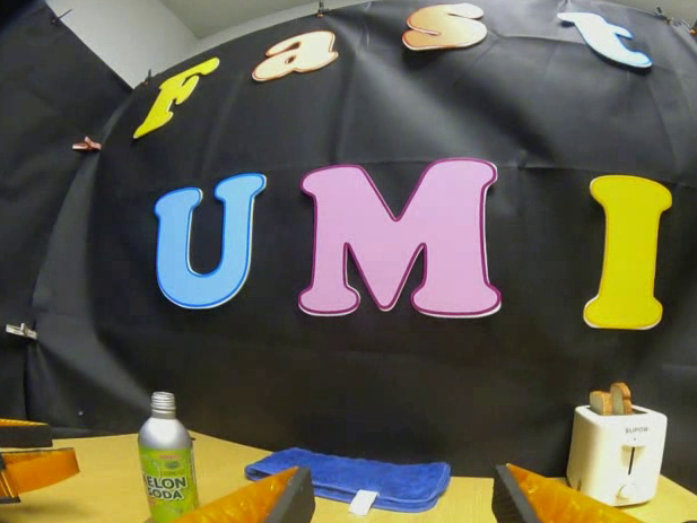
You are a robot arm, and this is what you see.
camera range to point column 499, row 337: 57.8 centimetres.
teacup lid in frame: 0.
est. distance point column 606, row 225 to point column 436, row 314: 36.6 centimetres.
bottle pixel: column 167, row 460
